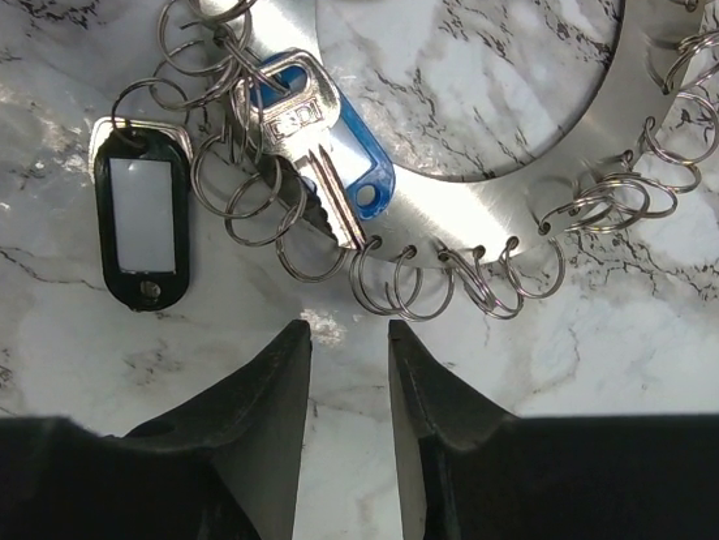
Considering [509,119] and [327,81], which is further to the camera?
[509,119]

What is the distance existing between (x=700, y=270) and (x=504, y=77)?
11.2 cm

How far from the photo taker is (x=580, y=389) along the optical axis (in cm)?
19.8

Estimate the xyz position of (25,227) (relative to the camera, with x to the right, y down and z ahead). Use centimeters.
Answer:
(-8.4, -1.1, 12.9)

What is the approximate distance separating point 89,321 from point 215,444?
3.76 inches

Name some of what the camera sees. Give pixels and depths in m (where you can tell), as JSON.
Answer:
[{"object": "keyring", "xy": [509, 215]}, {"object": "blue key", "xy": [338, 145], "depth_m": 0.132}, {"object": "black tag", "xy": [143, 215], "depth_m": 0.133}]

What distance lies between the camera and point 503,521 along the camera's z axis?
3.8 centimetres

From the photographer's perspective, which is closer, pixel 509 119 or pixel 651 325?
pixel 509 119

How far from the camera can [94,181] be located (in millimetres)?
127

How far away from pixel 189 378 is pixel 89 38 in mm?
95

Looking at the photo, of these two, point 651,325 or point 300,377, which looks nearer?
point 300,377

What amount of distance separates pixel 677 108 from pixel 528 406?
0.378 ft

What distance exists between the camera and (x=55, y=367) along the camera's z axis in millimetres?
145

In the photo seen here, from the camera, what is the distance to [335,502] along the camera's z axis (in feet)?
0.626

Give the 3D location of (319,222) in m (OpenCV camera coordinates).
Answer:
(-0.011, -0.013, 0.141)

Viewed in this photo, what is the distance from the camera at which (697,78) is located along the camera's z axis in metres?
0.156

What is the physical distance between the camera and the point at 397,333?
0.426ft

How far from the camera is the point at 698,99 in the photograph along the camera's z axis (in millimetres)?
159
